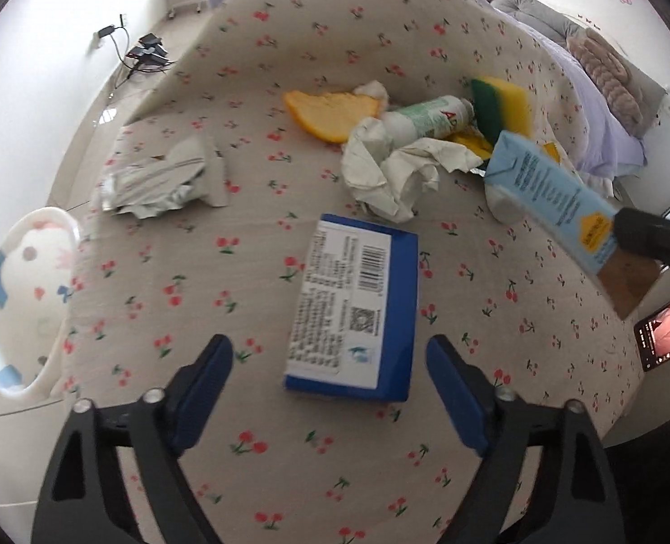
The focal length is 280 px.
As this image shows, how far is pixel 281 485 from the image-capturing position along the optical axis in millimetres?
105

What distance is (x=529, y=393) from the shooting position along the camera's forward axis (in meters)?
0.14

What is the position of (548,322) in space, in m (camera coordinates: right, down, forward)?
(0.168, 0.040, 0.168)

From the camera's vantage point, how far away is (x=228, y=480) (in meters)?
0.10

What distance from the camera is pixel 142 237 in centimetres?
14.7

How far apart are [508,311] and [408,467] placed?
0.401ft

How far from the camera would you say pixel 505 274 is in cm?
17.9

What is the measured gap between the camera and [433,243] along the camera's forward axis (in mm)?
179

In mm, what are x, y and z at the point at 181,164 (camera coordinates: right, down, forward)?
(-100, -70, 152)

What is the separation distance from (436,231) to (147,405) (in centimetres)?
18.9

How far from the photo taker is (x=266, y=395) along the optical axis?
4.90 inches

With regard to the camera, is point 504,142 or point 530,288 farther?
point 530,288

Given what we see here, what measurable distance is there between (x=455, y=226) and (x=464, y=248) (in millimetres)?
19

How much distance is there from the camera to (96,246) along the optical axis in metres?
0.14

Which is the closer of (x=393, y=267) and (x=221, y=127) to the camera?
(x=393, y=267)

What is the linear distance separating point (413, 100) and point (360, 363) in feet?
0.80

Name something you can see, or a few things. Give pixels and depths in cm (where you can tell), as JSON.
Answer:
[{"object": "white bottle", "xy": [431, 120], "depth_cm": 19.1}, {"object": "white patterned bin", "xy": [23, 293]}, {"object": "flat blue box", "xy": [354, 316], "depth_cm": 12.4}, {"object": "grey wrapper", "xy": [165, 180], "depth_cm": 14.4}, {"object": "orange peel", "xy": [332, 111], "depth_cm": 19.4}, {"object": "sponge", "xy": [501, 102], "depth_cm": 16.0}]

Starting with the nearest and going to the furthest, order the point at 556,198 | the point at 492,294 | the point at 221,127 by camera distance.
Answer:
1. the point at 556,198
2. the point at 492,294
3. the point at 221,127
